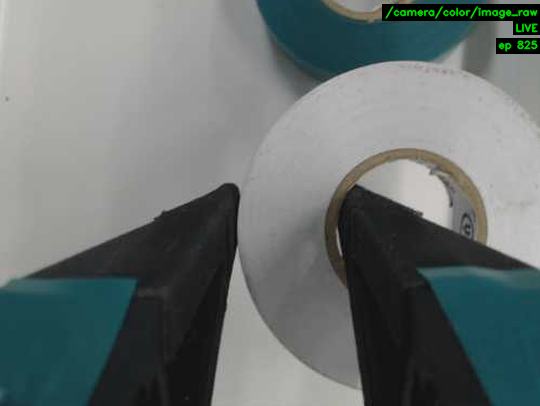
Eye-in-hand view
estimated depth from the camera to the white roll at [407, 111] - 15.2 cm
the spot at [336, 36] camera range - 20.9 cm
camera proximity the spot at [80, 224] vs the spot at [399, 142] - The spot at [399, 142]
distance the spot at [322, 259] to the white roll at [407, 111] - 3.8 cm
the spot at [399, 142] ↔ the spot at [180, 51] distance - 10.1 cm
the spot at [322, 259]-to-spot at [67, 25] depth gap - 7.7 cm
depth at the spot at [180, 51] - 22.8 cm
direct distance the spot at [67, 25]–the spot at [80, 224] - 6.8 cm
